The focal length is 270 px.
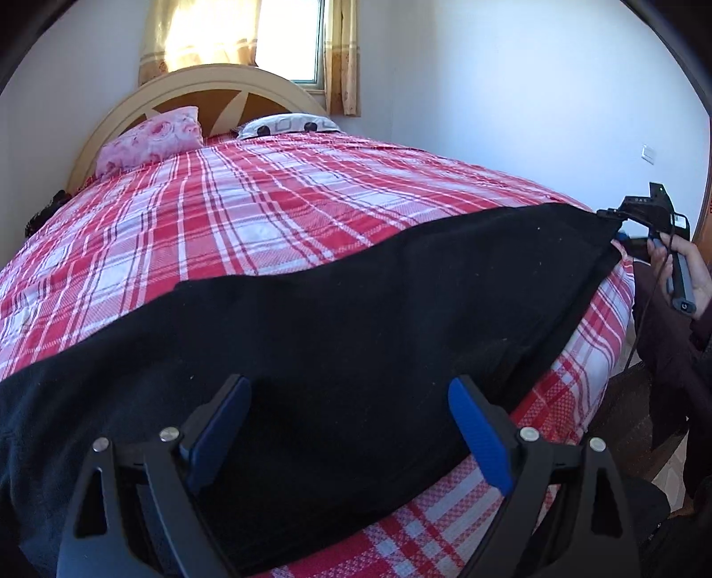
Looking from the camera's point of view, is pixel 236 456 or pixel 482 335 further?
pixel 482 335

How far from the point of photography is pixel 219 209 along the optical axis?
1.024 feet

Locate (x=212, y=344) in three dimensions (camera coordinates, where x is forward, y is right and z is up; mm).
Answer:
(128, -70, -22)

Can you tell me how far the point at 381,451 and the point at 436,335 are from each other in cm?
6.9

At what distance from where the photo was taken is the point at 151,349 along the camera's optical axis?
0.401ft

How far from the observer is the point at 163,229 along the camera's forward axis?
267 mm

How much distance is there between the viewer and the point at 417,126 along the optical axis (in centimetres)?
178.0

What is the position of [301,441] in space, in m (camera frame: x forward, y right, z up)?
(0.099, -0.019, -0.056)

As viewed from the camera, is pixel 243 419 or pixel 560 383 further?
pixel 560 383

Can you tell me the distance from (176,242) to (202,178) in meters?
0.287

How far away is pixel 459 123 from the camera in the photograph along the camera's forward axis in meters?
1.489

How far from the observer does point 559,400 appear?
0.401 feet

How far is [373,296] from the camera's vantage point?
0.161m

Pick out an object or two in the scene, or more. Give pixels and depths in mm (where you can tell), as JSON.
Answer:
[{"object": "pink pillow", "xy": [151, 138], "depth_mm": 782}, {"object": "curved headboard", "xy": [214, 84]}, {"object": "curtained window", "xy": [248, 35]}, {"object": "white wall", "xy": [533, 89]}, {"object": "red plaid bed", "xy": [267, 213], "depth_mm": 305}, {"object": "white patterned pillow", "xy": [289, 124], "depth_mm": 1207}]

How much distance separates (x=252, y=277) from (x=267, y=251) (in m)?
0.076

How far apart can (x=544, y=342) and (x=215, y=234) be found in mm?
309

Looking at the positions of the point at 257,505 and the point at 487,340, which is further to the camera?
the point at 487,340

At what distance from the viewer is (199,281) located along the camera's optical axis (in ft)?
0.532
